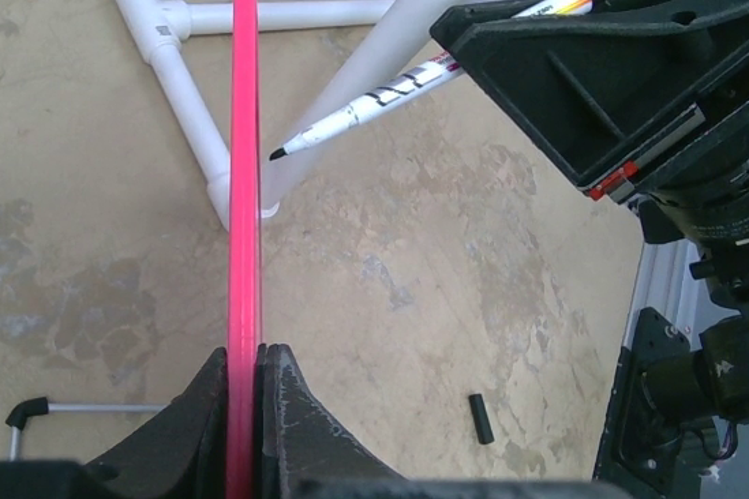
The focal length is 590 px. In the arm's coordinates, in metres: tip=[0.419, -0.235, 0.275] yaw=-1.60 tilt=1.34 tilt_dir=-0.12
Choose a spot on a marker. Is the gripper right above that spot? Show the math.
Marker: pixel (569, 2)
Where the gripper would land: (108, 476)
Offset right in the picture ≈ 0.098 m
Offset up in the picture ≈ 0.130 m
Picture right, in the arm's axes = (cos(yaw), sin(yaw)) = (cos(-1.60), sin(-1.60)) = (-0.029, -1.000)
Picture up, in the arm's axes = (-sin(yaw), cos(yaw)) = (1.000, -0.029)
Move = offset right × picture right + offset up × picture up = 0.098 × (-0.029, -1.000) + 0.130 × (1.000, -0.029) = (0.127, -0.102) m
Goal = tip + move = (0.419, -0.235) + (0.127, -0.102) = (0.546, -0.337) m
Distance to move = √(0.127² + (-0.102)²) = 0.163 m
Lined up (within 0.02 m)? 0.163 ≥ 0.02, so no
